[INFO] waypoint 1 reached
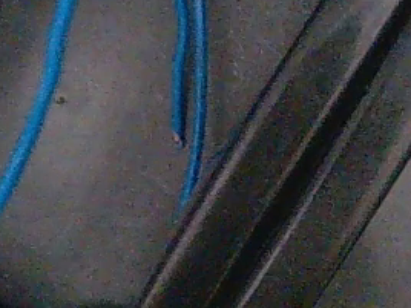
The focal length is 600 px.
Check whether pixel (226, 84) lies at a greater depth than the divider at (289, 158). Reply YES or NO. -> YES
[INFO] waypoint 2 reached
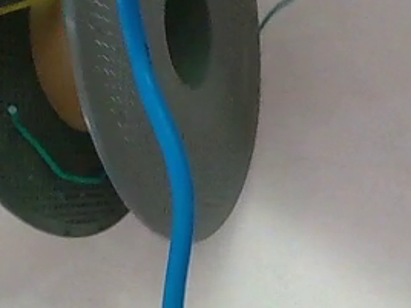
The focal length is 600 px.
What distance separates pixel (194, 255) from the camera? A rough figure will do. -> 36 cm
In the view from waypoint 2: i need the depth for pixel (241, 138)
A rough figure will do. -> 33 cm
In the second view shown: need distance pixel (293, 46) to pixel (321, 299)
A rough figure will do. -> 16 cm
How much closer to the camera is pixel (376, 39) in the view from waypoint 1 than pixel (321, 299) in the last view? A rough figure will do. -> 25 cm
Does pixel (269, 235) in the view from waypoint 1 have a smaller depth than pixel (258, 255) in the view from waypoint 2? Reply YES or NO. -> YES
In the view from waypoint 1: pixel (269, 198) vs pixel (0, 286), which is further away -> pixel (0, 286)
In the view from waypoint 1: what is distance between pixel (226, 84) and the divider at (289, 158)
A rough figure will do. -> 8 cm
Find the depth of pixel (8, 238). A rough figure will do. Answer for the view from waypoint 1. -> 17 cm
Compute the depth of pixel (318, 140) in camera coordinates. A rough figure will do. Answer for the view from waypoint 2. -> 36 cm
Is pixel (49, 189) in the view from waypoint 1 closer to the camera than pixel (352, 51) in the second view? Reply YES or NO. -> YES
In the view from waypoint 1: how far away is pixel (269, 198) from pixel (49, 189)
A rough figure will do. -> 11 cm
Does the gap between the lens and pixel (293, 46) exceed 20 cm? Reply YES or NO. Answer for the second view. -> YES
